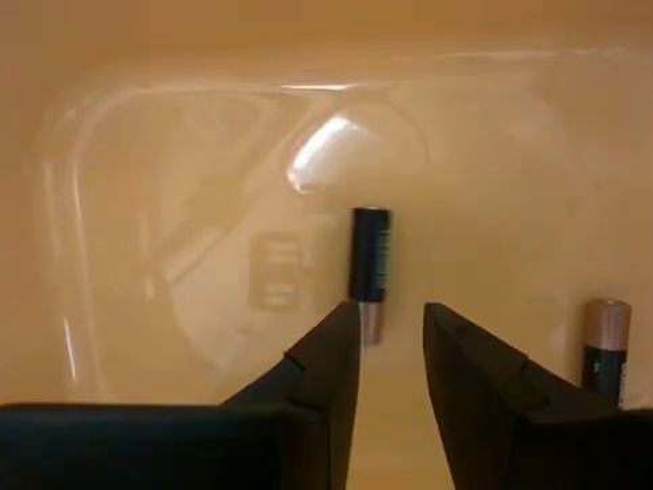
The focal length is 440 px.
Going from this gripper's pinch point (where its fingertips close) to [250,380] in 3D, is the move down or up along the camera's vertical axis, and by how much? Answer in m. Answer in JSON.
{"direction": "down", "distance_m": 0.035}

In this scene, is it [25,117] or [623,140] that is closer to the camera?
[623,140]

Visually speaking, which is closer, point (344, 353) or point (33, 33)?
point (344, 353)

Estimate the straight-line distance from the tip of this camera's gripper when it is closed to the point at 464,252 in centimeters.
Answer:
7.6

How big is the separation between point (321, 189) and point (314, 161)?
0.011m

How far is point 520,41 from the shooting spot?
0.545ft

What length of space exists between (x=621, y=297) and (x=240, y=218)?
0.155 meters

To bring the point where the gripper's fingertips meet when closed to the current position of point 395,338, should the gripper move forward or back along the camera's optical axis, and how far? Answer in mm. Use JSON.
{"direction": "forward", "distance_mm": 68}

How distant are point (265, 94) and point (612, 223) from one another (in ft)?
0.474

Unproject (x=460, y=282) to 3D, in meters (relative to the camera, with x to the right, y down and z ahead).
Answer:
(0.054, 0.015, 0.173)

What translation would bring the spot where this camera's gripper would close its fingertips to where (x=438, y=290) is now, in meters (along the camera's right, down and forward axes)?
(0.029, -0.002, 0.065)

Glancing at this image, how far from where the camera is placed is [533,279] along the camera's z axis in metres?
0.170

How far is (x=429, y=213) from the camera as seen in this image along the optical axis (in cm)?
17.2

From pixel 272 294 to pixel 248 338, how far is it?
0.068 feet

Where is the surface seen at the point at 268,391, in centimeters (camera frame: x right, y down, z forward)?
(-0.8, 2.1, 6.4)

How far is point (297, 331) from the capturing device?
179 mm

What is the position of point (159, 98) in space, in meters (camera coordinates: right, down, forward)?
(-0.066, -0.058, 0.179)

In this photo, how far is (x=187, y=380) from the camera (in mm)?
183

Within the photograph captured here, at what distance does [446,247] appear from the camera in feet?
0.565

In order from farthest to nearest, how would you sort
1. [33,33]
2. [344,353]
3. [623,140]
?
[33,33] → [623,140] → [344,353]

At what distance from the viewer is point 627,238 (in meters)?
0.166

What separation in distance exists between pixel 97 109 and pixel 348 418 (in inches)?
6.54

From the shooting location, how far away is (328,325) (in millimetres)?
89

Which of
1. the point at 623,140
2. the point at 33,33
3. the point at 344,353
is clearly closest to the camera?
the point at 344,353

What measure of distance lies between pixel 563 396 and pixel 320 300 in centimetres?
12.3

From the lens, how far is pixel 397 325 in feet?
0.578

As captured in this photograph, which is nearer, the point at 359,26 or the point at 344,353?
the point at 344,353
